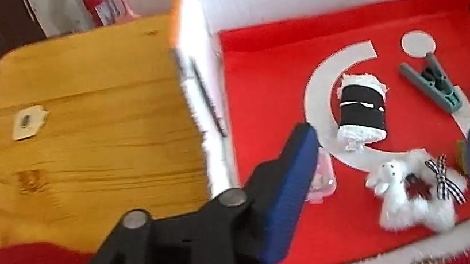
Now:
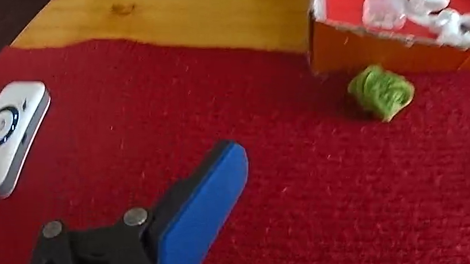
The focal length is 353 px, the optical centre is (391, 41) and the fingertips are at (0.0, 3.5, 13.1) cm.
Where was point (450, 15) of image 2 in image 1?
[392, 172]
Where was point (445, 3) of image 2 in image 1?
[382, 134]
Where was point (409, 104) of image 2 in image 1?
out of view
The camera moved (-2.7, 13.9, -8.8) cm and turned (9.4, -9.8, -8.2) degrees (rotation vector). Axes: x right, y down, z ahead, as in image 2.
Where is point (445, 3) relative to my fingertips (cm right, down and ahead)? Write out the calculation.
Match in image 1: (382, 134)
Lens distortion: small
Corrected for the turn = (382, 134) rotated by (-9.4, 9.8, 8.2) degrees = (425, 202)
Disparity in y = 202 - 3 = 199 px
Pixels from centre = 202 - 41 = 161 px
Depth = (focal length * move down - pixels from centre * move ahead) / disparity = (353 * 13.9 - 161 * (-8.8)) / 199 = (4906.7 - (-1416.8)) / 199 = 6323.5 / 199 = 31.8 cm
Right of the camera = (x - centre x) * depth / focal length = (445 - 391) * 31.8 / 353 = 4.9 cm
Down from the camera = (y - centre y) * depth / focal length = (3 - 41) * 31.8 / 353 = -3.4 cm
From the fingertips = (right, down, depth) - fingertips = (4.9, -3.4, 31.8) - (0.0, 3.5, 13.1) = (4.9, -6.9, 18.7) cm
Between the fingers? no
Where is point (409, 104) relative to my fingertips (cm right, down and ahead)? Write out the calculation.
Match in image 1: out of view, so can't triangulate
Depth by eye ~ 22.6 cm
Right of the camera = (x - centre x) * depth / focal length = (409 - 391) * 22.6 / 353 = 1.2 cm
Down from the camera = (y - centre y) * depth / focal length = (104 - 41) * 22.6 / 353 = 4.0 cm
From the fingertips = (right, down, depth) - fingertips = (1.2, 4.0, 22.6) - (0.0, 3.5, 13.1) = (1.2, 0.5, 9.5) cm
Between the fingers? no
